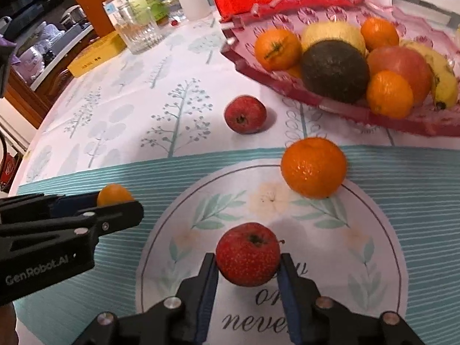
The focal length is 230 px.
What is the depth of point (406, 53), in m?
0.136
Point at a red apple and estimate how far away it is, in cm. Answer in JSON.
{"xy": [406, 62], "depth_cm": 13.6}
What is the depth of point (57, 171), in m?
0.257
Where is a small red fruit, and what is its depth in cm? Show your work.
Pixel: (247, 252)
Endpoints: (215, 254), (279, 254)
Apparent span = 279 − 215 = 64 px
Real span ≈ 3.1 cm
Depth = focal length × real span ÷ apparent span = 230 × 3.1 ÷ 64 = 11.1 cm
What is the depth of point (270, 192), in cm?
17.3
